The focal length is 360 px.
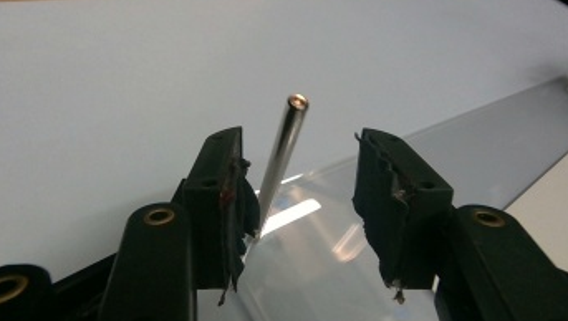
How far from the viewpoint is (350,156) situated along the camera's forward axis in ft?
0.624

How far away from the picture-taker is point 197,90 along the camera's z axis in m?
0.194

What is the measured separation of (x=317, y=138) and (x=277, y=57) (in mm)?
73

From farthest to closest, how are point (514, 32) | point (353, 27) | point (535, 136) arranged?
point (514, 32), point (353, 27), point (535, 136)

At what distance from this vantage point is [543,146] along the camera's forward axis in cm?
24.2

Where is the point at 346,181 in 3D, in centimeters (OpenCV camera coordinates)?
(3.1, 1.0, 17.8)

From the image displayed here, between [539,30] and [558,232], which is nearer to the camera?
[558,232]

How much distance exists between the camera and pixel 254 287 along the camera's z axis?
0.436 feet

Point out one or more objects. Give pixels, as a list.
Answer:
- thin metal pin (285, 151)

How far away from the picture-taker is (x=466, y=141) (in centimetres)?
22.4

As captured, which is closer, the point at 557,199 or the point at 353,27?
the point at 557,199

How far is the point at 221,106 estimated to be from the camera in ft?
0.623

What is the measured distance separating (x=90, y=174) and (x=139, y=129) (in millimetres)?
32

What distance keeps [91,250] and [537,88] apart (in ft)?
1.106

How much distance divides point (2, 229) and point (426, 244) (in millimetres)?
136

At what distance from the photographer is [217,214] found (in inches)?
2.88

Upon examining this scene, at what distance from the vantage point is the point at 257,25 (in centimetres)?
25.4

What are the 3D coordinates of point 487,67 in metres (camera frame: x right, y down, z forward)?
(0.169, -0.078, 0.302)
